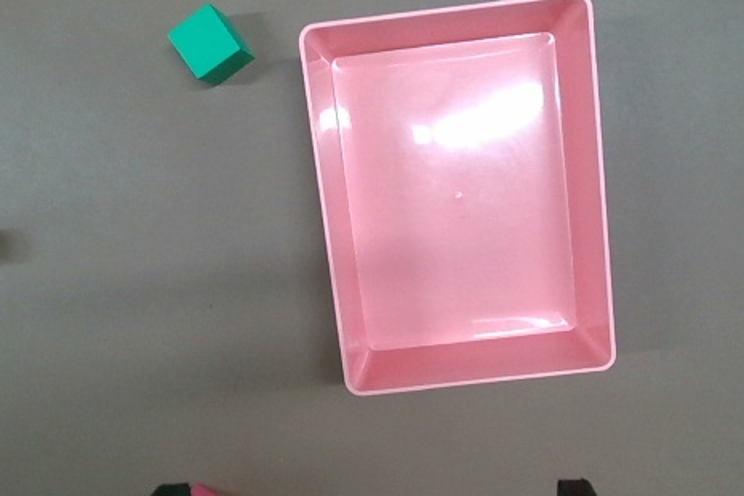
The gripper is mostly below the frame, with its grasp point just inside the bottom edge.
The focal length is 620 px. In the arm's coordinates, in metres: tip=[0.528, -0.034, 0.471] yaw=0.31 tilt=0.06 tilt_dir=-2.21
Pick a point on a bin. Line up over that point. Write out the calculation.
Bin: pixel (341, 279)
Going straight down, the gripper lands at: (422, 255)
Error right in the image ≈ -0.074 m
Error up in the image ≈ -0.013 m
Image right, in the arm's axes = (cos(yaw), sin(yaw)) = (cos(0.31), sin(0.31)) = (0.952, 0.305)
Image up, in the arm's axes = (-sin(yaw), cos(yaw)) = (-0.305, 0.952)
Move = error right · image right + error up · image up = -0.074 · (0.952, 0.305) + (-0.013) · (-0.305, 0.952) = (-0.066, -0.035) m
Goal = tip + move = (0.528, -0.034) + (-0.066, -0.035) = (0.462, -0.069) m
Length of the move = √((-0.066)² + (-0.035)²) = 0.075 m
Lined up already (within 0.02 m)? 0.075 ≥ 0.02, so no
